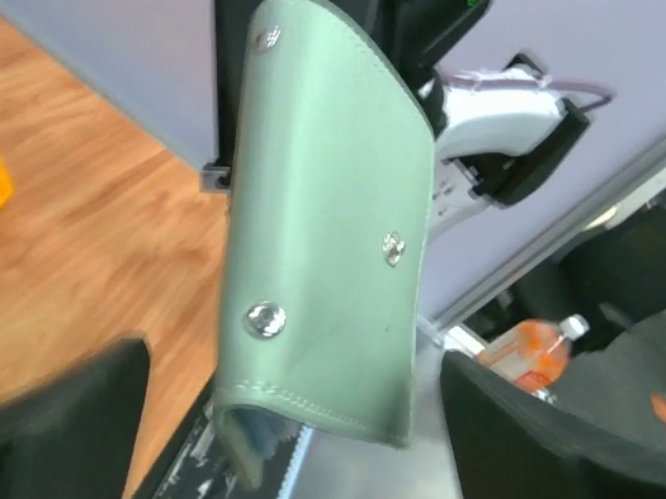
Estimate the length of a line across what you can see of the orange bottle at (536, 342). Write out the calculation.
Real span ≈ 9.3 cm
Endpoints: (514, 328), (567, 362)
Apparent span = sqrt((567 - 514)^2 + (362 - 328)^2) = 63 px
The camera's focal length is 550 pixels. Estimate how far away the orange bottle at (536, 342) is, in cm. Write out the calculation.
Distance from the camera = focal length * real span / apparent span = 550 * 9.3 / 63 = 81.2 cm
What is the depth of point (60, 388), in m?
0.104
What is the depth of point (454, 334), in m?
1.004
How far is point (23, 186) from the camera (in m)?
0.666
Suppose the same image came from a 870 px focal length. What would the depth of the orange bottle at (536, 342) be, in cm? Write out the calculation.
Distance from the camera = focal length * real span / apparent span = 870 * 9.3 / 63 = 128.4 cm
